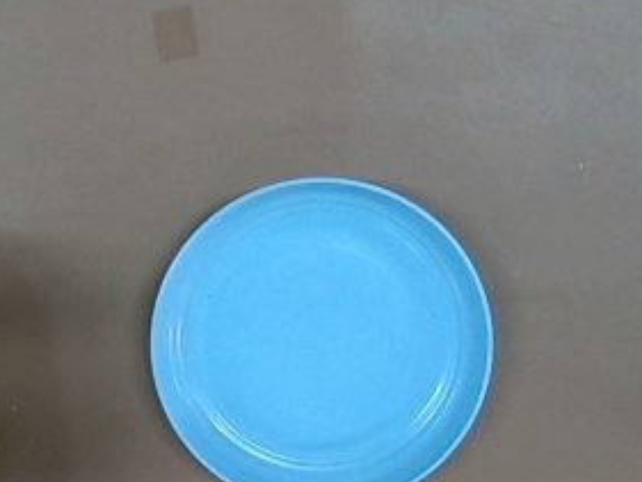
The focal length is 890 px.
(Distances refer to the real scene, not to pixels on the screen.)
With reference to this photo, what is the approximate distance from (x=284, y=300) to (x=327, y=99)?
12.1 centimetres

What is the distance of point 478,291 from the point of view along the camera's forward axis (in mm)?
521

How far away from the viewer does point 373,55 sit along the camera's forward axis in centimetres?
52.5

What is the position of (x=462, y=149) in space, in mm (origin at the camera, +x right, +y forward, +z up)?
(81, 534, 53)

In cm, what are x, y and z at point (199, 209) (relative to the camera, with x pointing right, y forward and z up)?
(-7.3, 52.8, 1.9)

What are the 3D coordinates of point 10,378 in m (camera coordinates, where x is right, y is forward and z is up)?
(-0.194, 0.533, -0.086)

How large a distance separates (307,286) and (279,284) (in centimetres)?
1.6

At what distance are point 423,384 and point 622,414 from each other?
123 mm

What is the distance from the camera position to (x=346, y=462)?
21.21 inches

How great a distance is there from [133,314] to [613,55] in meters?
0.32

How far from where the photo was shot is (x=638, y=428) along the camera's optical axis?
55.7 cm

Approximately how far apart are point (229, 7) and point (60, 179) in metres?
0.14

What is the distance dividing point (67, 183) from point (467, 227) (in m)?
0.24

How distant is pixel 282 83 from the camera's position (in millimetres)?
524

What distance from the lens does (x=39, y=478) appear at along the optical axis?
541mm

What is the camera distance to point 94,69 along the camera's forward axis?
0.52 metres

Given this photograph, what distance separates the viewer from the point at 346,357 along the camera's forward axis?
0.54 metres

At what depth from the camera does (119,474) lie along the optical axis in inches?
21.37
